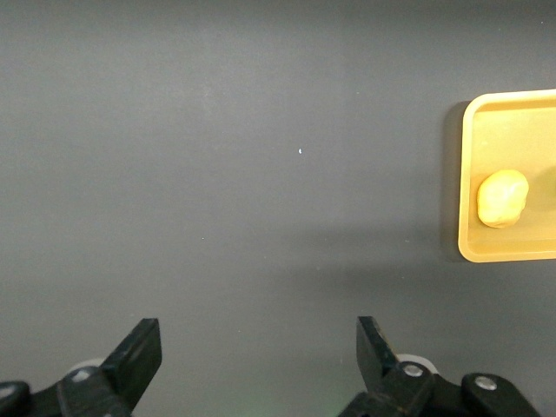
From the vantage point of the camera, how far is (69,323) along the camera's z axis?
0.611 m

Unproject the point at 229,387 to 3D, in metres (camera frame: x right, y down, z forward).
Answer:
(-0.096, 0.332, 0.632)

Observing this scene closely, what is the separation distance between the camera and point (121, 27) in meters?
0.510

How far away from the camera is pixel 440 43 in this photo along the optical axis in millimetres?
508

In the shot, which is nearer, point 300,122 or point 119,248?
point 300,122

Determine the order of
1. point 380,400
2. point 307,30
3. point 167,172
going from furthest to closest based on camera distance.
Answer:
point 167,172
point 307,30
point 380,400

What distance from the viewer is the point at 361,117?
532 millimetres

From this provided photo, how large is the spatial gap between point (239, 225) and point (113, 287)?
255 mm

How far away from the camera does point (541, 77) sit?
51.5 cm

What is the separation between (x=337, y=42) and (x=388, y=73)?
0.092m

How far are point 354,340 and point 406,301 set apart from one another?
11.7 centimetres

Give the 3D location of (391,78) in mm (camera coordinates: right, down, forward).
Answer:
(171, -207, 519)

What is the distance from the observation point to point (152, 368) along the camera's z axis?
0.144m

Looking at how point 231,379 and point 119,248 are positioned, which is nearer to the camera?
point 119,248

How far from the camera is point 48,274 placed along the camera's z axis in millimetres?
592

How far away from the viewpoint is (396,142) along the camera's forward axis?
0.538 metres

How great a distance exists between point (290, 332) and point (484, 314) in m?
0.346

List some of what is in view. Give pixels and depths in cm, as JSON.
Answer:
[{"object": "orange-yellow tray", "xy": [466, 175], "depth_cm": 51.9}, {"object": "yellow-tan potato", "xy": [502, 198], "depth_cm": 50.0}]
